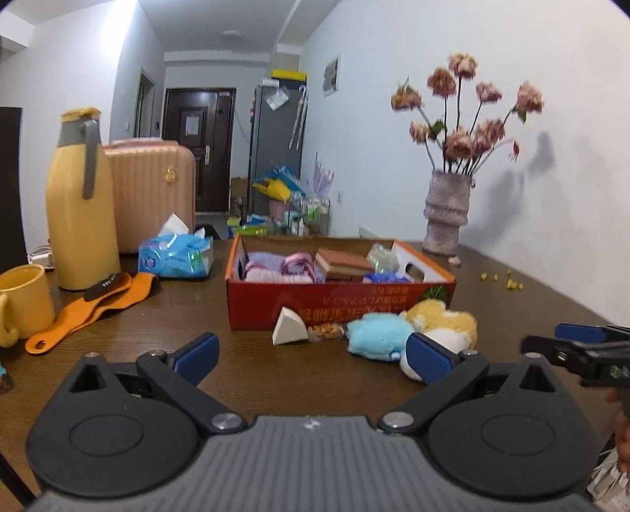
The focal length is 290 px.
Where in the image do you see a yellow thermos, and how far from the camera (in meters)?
(81, 201), 0.355 meters

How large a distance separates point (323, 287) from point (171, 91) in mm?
4973

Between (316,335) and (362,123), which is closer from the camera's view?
(316,335)

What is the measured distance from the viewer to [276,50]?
3.114m

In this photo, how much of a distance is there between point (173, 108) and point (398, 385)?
5030 mm

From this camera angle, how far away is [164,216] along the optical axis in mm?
553

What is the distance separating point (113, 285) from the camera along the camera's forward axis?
16.11 inches

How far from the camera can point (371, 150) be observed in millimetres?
1650

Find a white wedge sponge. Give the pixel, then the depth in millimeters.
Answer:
(289, 327), 343 millimeters

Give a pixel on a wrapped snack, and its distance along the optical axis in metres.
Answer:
[325, 331], 0.366 metres

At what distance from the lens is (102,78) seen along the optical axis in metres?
1.780

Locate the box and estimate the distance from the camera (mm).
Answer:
(339, 303), 374 mm

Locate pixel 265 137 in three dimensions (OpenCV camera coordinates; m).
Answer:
(-0.516, -1.347, 2.925)

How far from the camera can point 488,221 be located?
2.815 ft

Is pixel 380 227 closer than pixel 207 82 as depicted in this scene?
Yes

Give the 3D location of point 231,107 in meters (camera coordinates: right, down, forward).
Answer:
(-1.336, -2.519, 4.170)

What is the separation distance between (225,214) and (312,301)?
4490 millimetres

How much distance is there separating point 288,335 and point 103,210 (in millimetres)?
380

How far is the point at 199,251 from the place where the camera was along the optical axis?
0.488 meters

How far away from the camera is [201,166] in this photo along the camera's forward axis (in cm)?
435.3
